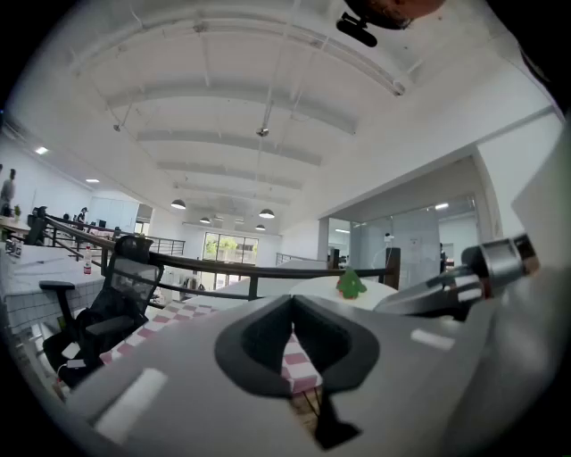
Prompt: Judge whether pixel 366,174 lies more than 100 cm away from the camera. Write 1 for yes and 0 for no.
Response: 1

